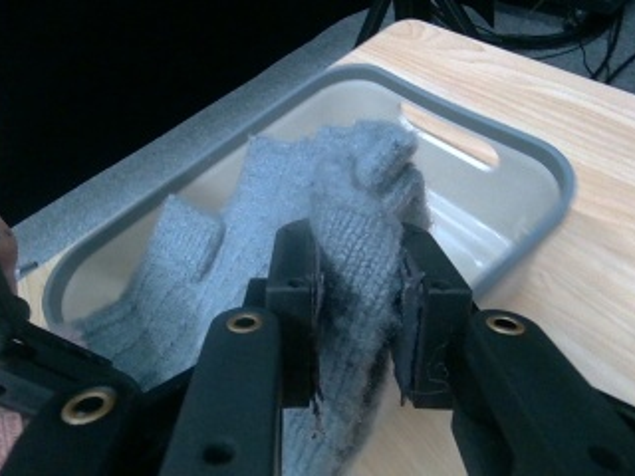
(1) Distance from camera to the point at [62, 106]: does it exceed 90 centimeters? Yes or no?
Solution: Yes.
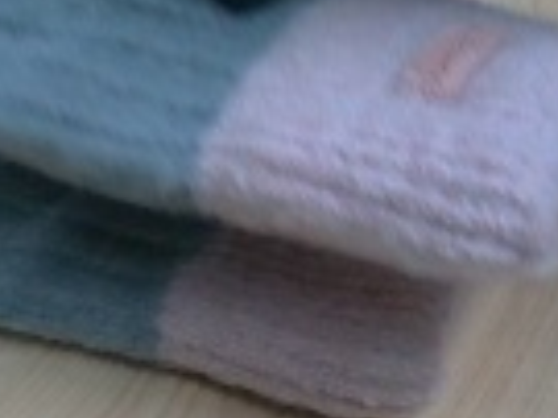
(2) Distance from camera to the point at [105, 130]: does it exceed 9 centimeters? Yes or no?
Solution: Yes.
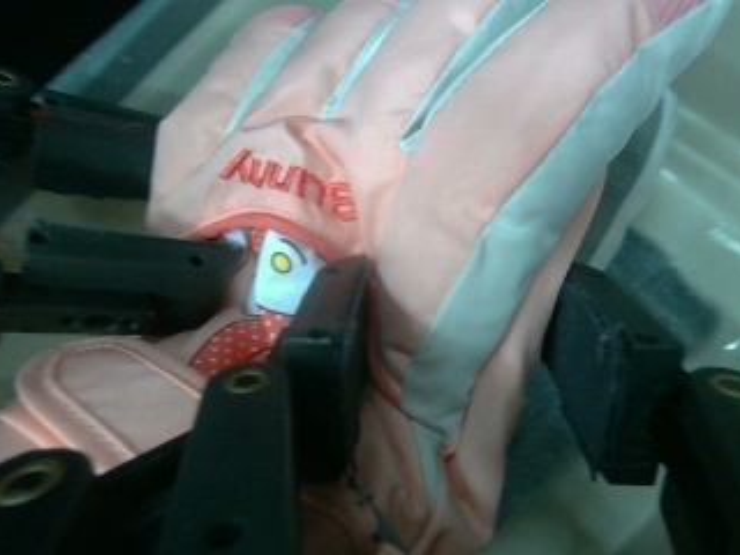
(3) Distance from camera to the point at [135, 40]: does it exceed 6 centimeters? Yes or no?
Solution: Yes.
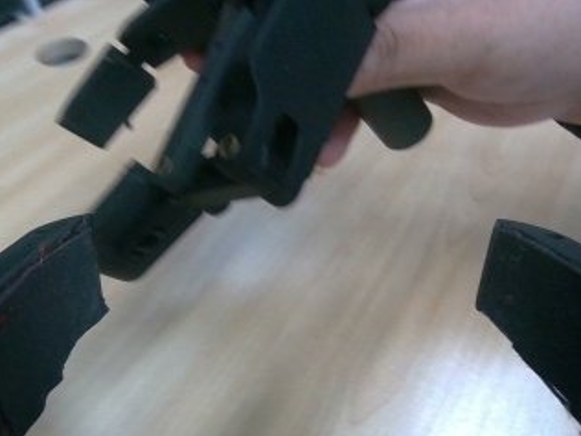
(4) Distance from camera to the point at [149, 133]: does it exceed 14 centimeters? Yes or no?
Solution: Yes.
